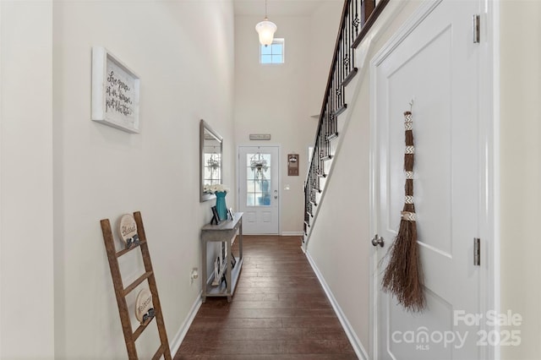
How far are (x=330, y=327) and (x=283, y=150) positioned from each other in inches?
175

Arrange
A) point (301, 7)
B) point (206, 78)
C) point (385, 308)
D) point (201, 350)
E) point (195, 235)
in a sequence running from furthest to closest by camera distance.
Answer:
point (301, 7), point (206, 78), point (195, 235), point (201, 350), point (385, 308)

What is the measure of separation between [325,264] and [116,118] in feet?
8.45

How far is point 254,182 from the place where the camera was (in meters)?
6.25

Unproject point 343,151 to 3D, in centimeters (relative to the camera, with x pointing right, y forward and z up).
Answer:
(66, 233, 25)

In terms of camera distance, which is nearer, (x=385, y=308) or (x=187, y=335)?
(x=385, y=308)

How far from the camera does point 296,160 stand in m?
6.21

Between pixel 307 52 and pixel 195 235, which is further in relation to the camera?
pixel 307 52

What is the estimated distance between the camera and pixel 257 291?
3.00 m

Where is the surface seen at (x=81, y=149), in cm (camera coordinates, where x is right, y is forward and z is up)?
(-74, 102, 12)

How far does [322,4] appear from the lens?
5.82 m

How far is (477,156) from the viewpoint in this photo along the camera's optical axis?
0.89 meters

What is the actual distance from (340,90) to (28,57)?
2342 mm

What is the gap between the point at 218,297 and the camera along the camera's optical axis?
2836 mm

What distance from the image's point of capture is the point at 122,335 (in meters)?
1.31

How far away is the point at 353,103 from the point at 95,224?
188cm

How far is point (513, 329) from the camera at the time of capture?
0.78 m

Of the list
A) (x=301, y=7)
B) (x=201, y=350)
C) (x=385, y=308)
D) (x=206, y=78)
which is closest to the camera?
(x=385, y=308)

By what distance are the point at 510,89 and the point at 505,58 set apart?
3.9 inches

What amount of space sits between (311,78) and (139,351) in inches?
236

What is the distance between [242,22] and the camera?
6168 mm

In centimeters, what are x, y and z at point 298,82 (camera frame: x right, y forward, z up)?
(68, 625, 236)

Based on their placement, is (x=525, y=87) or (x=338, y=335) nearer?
(x=525, y=87)
